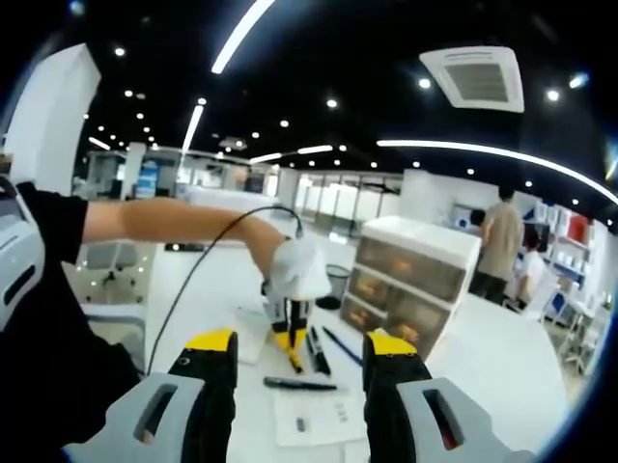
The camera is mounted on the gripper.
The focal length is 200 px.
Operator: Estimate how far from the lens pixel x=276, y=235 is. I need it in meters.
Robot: 0.290
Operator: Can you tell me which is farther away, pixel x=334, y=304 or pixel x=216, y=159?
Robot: pixel x=216, y=159
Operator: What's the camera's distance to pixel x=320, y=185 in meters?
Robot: 5.006
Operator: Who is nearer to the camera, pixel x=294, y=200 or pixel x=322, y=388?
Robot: pixel x=322, y=388
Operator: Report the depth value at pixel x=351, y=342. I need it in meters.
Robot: 0.355
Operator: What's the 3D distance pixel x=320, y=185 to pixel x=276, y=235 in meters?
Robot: 4.921
